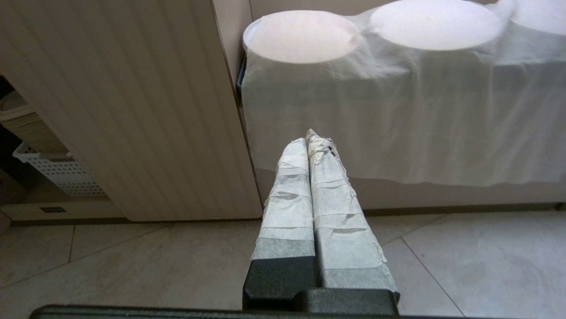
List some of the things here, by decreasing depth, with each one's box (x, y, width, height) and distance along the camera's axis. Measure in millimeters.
white plastic basket: [12, 143, 93, 53]; 805 mm
white round container: [243, 11, 116, 53]; 581 mm
white round container: [370, 0, 135, 51]; 570 mm
beige cabinet door: [0, 0, 261, 221]; 529 mm

